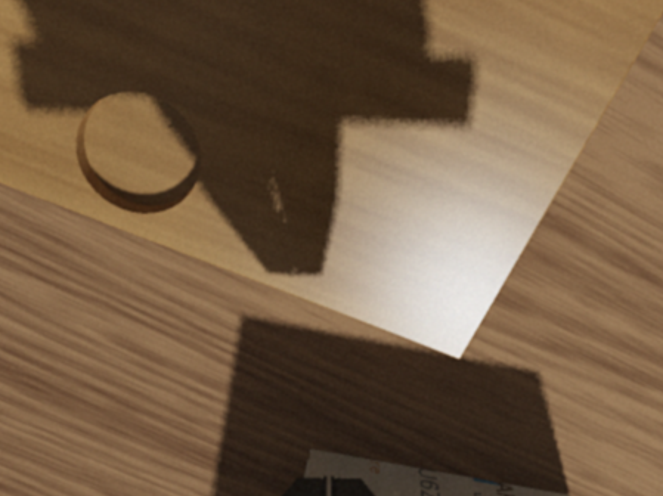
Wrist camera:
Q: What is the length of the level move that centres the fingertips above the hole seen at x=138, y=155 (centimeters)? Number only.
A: 6.9
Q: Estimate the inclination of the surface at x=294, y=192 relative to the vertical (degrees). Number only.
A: 90
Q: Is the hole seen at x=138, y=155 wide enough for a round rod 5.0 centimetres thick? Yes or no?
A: no
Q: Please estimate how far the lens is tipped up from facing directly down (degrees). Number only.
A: 24
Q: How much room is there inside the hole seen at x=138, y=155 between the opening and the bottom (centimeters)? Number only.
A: 0.5
